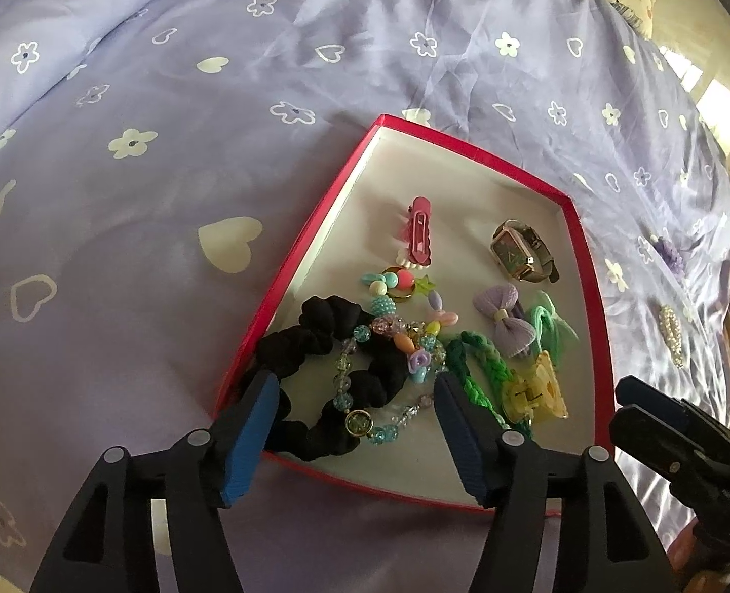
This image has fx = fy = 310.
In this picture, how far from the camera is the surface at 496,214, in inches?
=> It's 10 in away.
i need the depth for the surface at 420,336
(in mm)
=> I'd say 156 mm.
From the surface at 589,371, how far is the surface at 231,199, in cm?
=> It's about 27 cm.
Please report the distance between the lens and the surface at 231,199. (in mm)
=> The camera is 180 mm from the surface at 231,199.
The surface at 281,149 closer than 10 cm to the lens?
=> No.
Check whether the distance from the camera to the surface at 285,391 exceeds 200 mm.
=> No.
